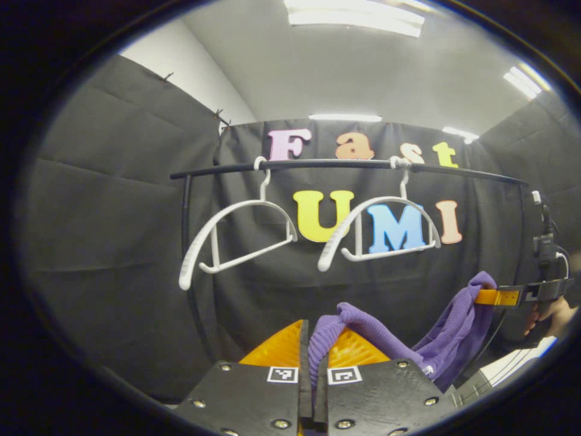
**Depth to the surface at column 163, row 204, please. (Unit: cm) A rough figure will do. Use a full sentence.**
The surface at column 163, row 204 sits 80 centimetres from the camera.

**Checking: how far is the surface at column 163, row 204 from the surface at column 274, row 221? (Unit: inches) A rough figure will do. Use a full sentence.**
As the crow flies, the surface at column 163, row 204 to the surface at column 274, row 221 is 23 inches.

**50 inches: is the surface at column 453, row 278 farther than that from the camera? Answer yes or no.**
no

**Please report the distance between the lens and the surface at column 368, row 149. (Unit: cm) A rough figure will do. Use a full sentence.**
The z-distance from the camera to the surface at column 368, row 149 is 104 centimetres.

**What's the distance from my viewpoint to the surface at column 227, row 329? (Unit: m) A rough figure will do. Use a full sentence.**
Along the camera's viewing axis, the surface at column 227, row 329 is 0.92 metres out.

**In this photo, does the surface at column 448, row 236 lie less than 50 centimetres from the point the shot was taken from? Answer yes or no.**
no

